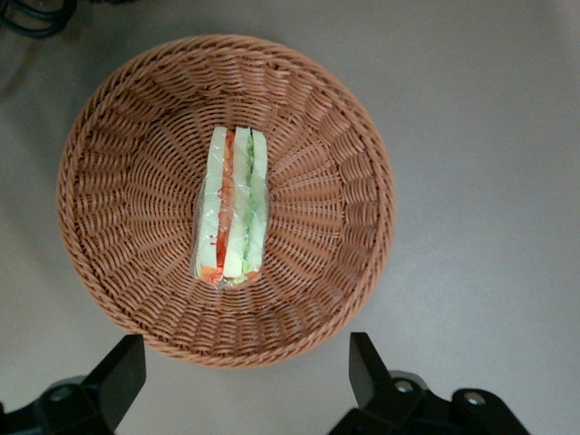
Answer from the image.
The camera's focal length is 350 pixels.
Am I right that the surface at (95,345) is closer to the camera than the surface at (564,46), or not? True or false?

False

So how far away from us is the surface at (141,136) in this picture?

33.3cm

Locate a sandwich and estimate the distance from the camera (centimeters). If something is missing from the image, reply none.

(231,206), 26.0cm

